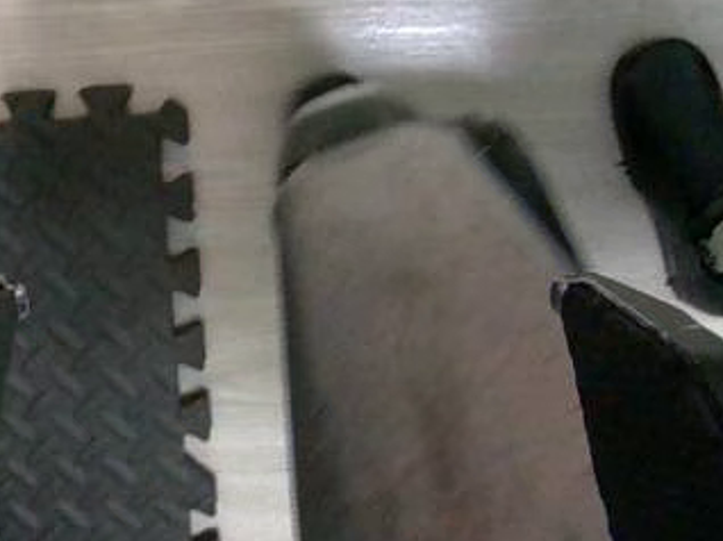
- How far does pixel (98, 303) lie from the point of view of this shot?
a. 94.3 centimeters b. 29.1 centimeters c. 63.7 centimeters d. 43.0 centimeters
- c
